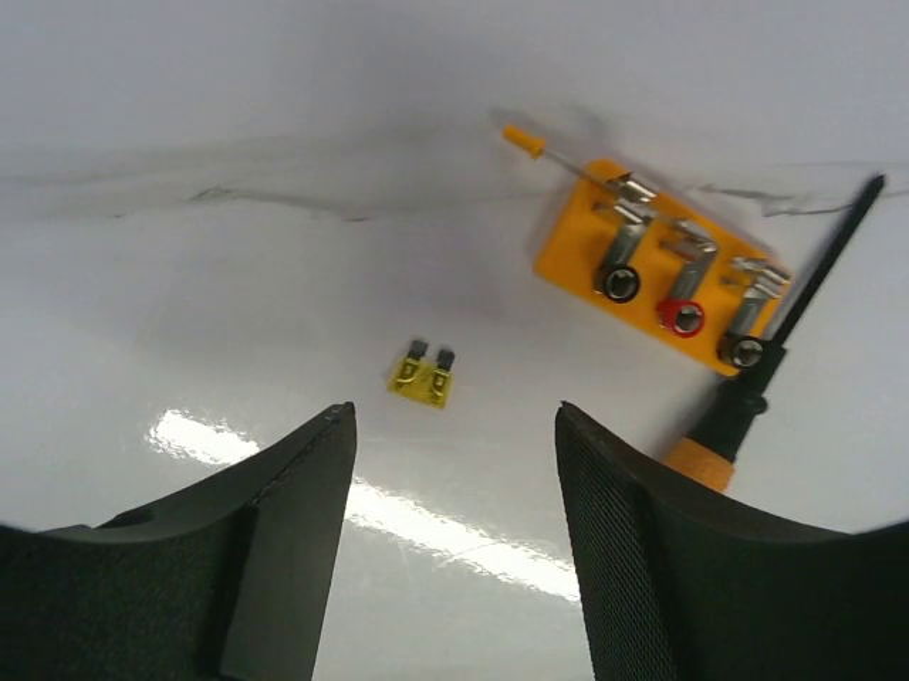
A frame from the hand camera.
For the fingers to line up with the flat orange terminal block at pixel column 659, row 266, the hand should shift 69 mm right.
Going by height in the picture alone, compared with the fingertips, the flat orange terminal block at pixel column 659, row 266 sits higher.
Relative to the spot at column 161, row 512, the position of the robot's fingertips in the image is higher.
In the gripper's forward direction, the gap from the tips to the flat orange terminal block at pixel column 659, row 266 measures 45 mm.
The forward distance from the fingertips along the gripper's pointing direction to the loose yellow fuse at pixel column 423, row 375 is 23 mm.
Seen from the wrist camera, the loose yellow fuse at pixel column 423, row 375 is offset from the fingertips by 3 mm left.
